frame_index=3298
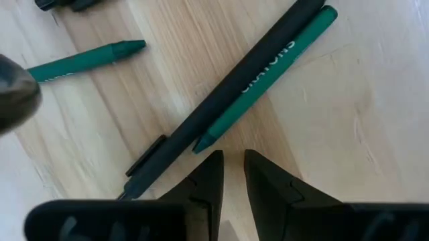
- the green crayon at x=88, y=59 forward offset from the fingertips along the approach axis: 1.0 centimeters.
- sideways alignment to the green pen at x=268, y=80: 1.4 centimeters right.
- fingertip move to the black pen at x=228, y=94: 0.5 centimeters left, 3.3 centimeters up, 0.2 centimeters forward.
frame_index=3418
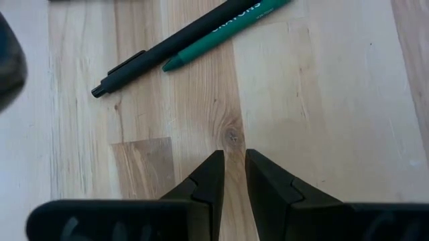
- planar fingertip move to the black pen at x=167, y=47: 4.0 centimeters left, 5.3 centimeters up.
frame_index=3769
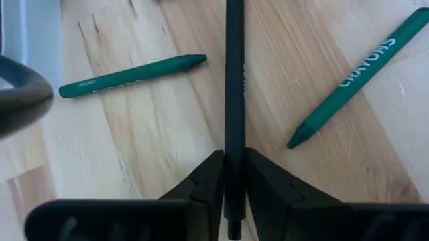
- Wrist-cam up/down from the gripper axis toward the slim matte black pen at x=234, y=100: Up.
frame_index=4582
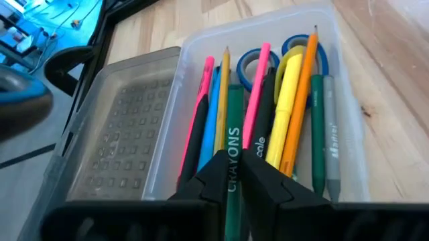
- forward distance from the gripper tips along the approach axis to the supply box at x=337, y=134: 4.4 centimeters.
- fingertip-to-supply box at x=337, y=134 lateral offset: 7.6 centimeters right.
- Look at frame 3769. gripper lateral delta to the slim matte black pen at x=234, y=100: 0.3 centimeters left.
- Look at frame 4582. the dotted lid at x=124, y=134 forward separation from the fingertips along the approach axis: 12.4 centimeters.
